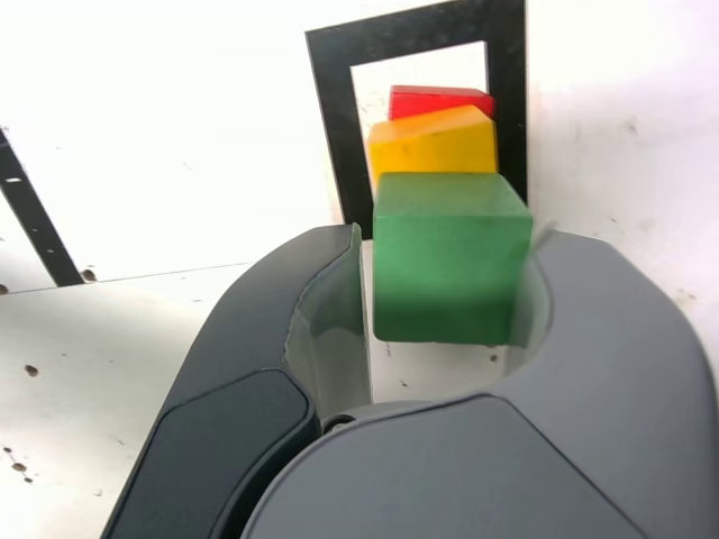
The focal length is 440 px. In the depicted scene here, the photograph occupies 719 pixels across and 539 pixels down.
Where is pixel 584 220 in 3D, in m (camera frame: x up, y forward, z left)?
(0.026, 0.229, -0.120)

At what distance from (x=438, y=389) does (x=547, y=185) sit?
14.6 cm

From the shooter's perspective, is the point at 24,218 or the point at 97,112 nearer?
the point at 97,112

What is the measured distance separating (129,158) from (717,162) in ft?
0.97

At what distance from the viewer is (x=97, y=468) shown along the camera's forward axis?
1.170 ft

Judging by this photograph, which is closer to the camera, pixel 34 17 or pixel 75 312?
pixel 34 17

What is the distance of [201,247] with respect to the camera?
254mm

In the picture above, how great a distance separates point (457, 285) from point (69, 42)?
0.725 ft

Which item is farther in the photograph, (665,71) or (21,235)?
(21,235)

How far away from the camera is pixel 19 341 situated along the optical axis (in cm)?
29.9

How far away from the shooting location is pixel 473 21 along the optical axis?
0.629 ft

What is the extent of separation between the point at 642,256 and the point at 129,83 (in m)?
0.28

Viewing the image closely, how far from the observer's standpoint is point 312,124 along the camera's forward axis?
21.7 cm

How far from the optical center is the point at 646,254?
23.5 centimetres

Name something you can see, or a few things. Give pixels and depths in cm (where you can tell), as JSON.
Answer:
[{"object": "yellow cube", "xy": [433, 140], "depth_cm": 14.4}, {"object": "red cube", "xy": [439, 101], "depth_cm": 17.2}, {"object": "green cube", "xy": [451, 259]}]

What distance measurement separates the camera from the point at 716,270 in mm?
236

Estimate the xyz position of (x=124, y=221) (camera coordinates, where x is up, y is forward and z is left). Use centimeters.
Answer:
(2.8, 25.0, 13.3)

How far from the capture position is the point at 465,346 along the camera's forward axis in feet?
0.90
